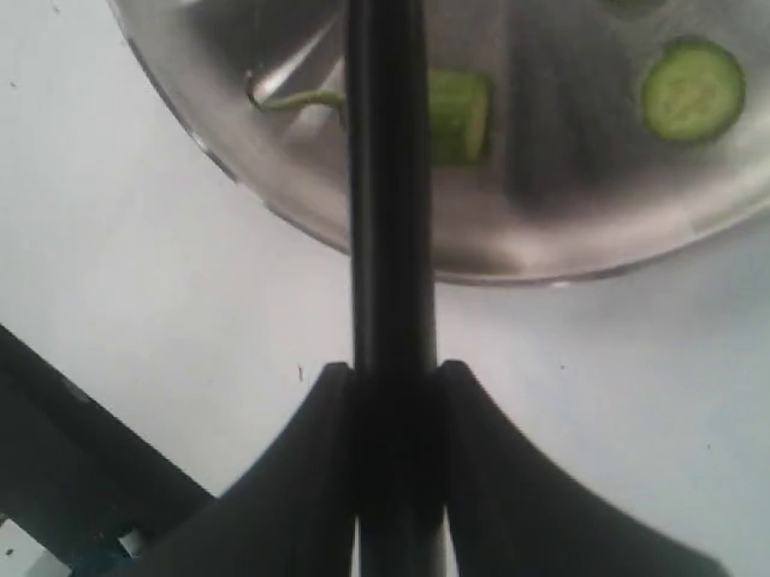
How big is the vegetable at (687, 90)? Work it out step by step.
Actual span ≈ 2.8 cm
Edges: (649, 71), (739, 116)
Span in pixels = √((739 - 649)² + (116 - 71)²) = 101 px
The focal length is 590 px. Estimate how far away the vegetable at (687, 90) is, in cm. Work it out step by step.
Depth = focal length × actual span / span in pixels = 590 × 2.8 / 101 = 16.4 cm
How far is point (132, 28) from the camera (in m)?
0.22
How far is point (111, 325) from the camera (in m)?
0.27
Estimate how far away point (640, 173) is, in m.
0.18
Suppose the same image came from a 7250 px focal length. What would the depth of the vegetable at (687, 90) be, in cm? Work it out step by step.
Depth = focal length × actual span / span in pixels = 7250 × 2.8 / 101 = 201.0 cm
